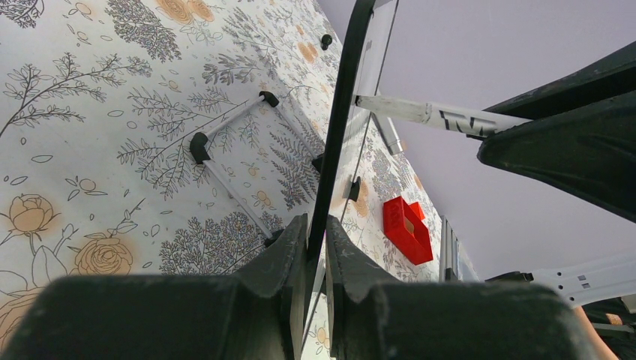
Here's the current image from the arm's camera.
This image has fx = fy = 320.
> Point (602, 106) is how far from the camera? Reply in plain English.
Estimated at 113 millimetres.
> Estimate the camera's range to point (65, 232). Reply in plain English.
That's 159 millimetres.
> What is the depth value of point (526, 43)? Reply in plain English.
651 millimetres from the camera.
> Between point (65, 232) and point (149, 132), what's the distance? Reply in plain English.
The distance is about 88 millimetres.
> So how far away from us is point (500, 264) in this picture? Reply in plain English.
846 millimetres.
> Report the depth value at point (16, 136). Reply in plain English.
That's 159 millimetres.
